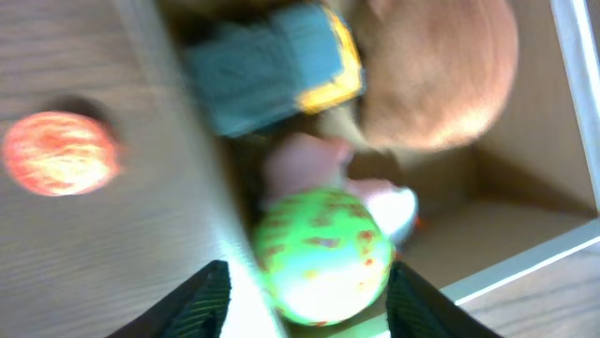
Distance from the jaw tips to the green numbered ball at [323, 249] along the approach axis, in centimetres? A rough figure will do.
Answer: 3
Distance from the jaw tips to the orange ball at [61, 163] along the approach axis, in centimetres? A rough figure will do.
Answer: 10
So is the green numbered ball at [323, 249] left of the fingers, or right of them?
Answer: right
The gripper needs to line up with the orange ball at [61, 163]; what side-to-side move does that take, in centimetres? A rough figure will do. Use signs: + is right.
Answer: -15
